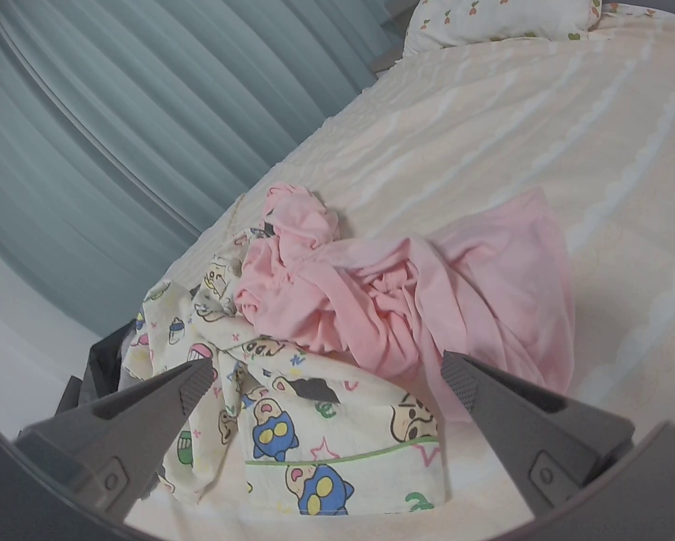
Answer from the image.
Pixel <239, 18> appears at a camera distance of 0.69 metres.
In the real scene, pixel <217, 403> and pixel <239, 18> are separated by 1.38 metres, point to point.
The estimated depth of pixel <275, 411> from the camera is 0.20 metres.
